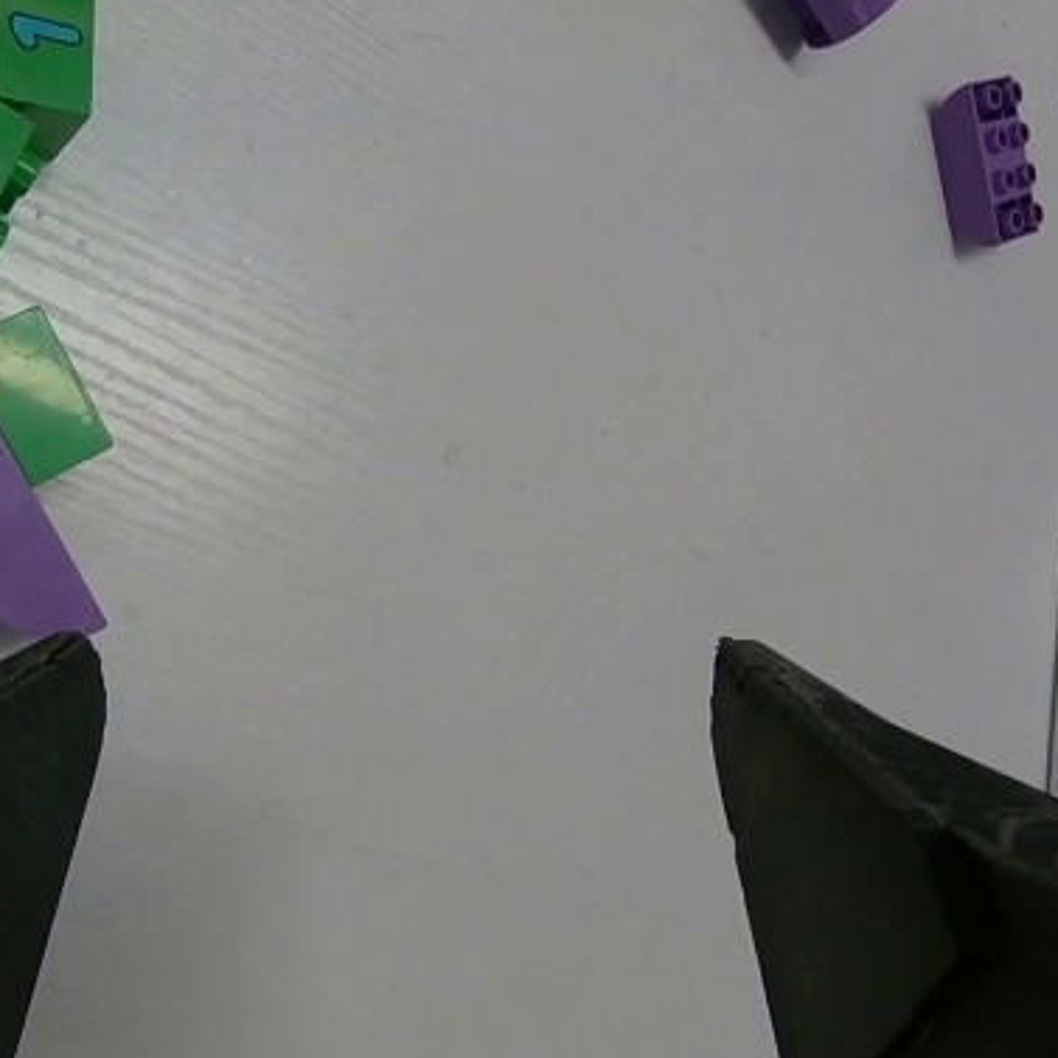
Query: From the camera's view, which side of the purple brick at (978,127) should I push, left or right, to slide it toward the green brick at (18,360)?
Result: right
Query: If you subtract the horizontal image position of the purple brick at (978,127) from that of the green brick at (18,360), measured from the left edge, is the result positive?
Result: no
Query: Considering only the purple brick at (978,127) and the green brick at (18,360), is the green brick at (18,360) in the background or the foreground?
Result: the foreground
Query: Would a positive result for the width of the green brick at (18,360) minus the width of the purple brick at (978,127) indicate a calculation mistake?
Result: yes
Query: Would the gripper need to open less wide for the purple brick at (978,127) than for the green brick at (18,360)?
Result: no
